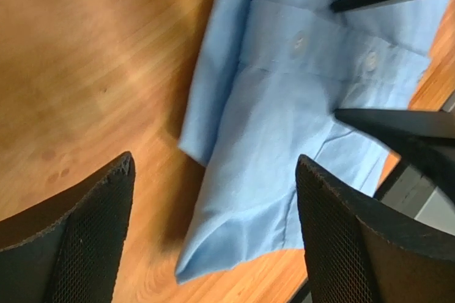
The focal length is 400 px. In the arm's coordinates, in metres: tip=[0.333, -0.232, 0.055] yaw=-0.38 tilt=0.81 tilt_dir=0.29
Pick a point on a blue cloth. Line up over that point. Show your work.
Blue cloth: pixel (298, 60)
Going straight down, the gripper lands at: (148, 120)
Error right in the picture ≈ 0.077 m
Error up in the picture ≈ 0.020 m
Picture right, in the arm's axes = (cos(yaw), sin(yaw)) = (cos(-0.38), sin(-0.38)) = (0.929, -0.371)
Picture up, in the arm's axes = (-sin(yaw), cos(yaw)) = (0.371, 0.929)
Move = error right * picture right + error up * picture up = 0.077 * (0.929, -0.371) + 0.020 * (0.371, 0.929) = (0.079, -0.010) m
Goal = tip + move = (0.333, -0.232) + (0.079, -0.010) = (0.412, -0.242) m
Length of the move = sqrt(0.079^2 + (-0.010)^2) = 0.080 m
Lined up to begin with (within 0.02 m)? 0.080 >= 0.02, so no
